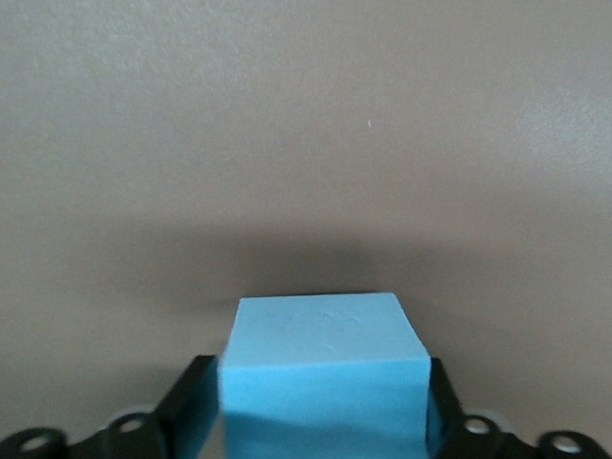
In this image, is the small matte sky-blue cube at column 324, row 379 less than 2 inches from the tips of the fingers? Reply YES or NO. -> YES
